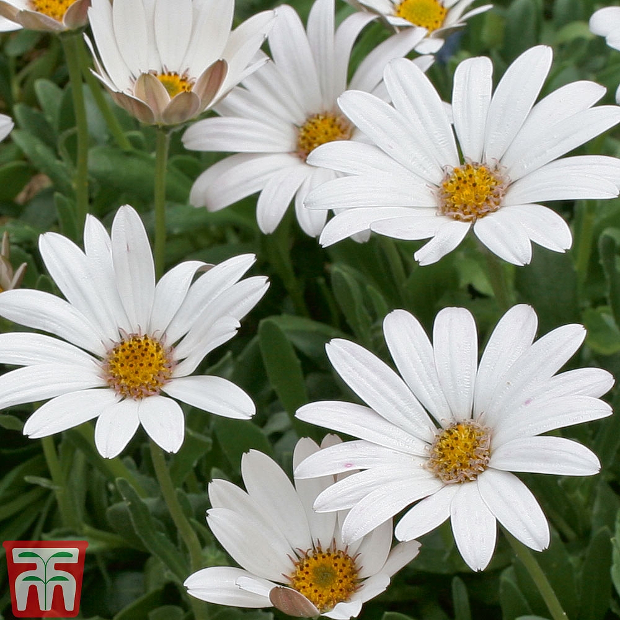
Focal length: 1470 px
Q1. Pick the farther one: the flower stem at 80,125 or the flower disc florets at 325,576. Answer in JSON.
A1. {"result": "flower stem"}

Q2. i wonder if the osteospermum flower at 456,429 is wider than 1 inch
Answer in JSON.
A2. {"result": true}

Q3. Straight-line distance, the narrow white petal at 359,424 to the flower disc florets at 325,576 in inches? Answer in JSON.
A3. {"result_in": 1.2}

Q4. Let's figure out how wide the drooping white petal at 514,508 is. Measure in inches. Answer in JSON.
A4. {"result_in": 0.3}

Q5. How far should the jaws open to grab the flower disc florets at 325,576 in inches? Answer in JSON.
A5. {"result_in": 0.5}

